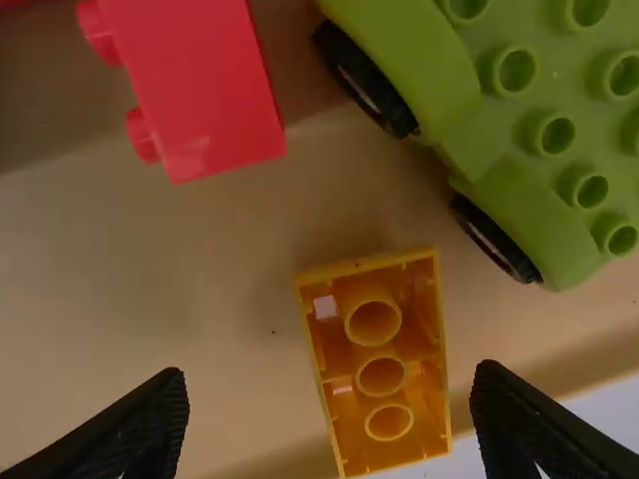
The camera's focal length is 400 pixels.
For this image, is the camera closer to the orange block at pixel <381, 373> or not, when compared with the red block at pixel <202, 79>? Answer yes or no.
No
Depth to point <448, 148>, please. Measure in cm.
8 centimetres
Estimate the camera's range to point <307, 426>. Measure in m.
0.13 metres
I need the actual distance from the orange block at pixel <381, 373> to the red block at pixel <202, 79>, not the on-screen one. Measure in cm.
8 centimetres
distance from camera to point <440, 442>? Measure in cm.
11 centimetres
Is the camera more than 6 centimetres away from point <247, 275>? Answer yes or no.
Yes
